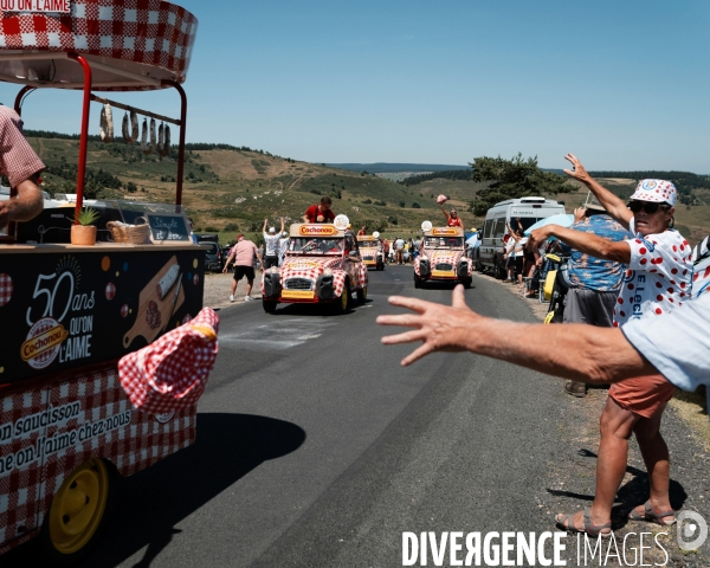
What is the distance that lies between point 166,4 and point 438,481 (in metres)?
3.58

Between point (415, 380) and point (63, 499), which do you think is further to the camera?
point (415, 380)

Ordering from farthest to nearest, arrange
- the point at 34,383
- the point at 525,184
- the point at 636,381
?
1. the point at 525,184
2. the point at 636,381
3. the point at 34,383

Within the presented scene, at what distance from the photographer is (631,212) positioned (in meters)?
4.94

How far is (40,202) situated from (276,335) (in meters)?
9.02

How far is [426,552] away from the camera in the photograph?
403 cm

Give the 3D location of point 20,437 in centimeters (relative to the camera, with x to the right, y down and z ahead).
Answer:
(-151, 69, 325)

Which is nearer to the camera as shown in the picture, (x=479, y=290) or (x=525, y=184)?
(x=479, y=290)

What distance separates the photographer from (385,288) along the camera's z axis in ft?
78.7

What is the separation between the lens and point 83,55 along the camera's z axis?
156 inches

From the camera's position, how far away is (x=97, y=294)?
12.3ft

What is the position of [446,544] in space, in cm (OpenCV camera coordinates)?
(52, 149, 412)

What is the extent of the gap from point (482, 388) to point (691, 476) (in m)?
3.11

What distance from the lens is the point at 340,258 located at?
16.6 metres

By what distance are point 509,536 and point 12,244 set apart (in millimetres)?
3125

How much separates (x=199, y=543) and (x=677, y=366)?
3.01 meters

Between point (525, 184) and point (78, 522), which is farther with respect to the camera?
point (525, 184)

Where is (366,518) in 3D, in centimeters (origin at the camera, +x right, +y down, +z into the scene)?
(7, 144, 443)

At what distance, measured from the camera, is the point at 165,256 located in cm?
436

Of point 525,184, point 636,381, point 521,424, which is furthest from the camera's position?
point 525,184

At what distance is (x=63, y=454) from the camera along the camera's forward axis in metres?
3.54

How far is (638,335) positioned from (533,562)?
2385 millimetres

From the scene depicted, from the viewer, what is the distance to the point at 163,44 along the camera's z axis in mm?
4262
